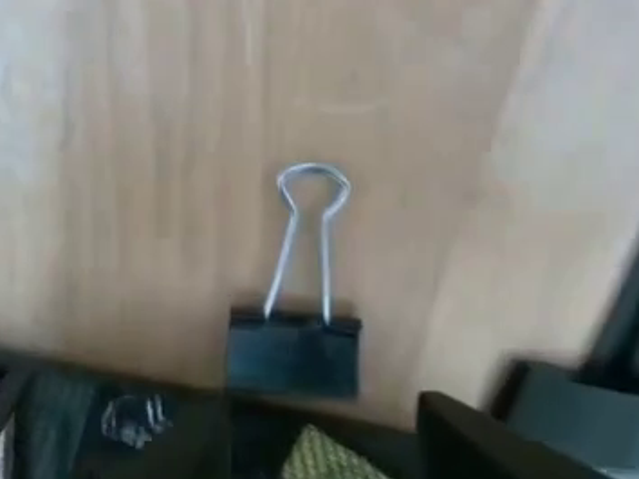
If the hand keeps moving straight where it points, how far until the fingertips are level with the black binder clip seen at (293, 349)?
About 0.033 meters along the axis.
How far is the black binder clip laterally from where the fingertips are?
0.003 meters left, approximately.
